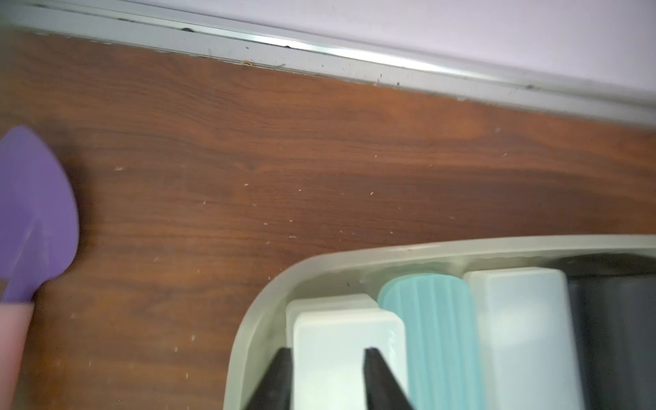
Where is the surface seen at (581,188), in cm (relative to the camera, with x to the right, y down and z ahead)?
(26.3, -2.8, 23.8)

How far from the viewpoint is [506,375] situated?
17.1 centimetres

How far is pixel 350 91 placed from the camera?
0.741ft

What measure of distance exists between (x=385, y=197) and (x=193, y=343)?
196 millimetres

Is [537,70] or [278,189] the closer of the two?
[278,189]

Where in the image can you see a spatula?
[31, 219]

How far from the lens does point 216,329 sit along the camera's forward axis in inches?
7.21

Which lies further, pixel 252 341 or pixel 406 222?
pixel 406 222

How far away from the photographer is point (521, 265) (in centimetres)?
18.2

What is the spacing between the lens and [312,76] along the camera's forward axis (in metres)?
0.224

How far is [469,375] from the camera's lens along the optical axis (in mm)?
172

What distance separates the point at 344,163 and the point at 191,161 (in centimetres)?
13.4

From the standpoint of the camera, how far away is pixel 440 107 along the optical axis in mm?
234

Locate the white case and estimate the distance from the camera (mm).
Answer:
(354, 330), 145 mm

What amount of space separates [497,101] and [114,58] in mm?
369

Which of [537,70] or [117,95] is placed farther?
[537,70]

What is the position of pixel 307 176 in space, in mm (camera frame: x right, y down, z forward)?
(-19, -34, 208)

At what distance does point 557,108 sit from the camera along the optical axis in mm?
248

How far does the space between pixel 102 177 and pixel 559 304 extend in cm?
37.8
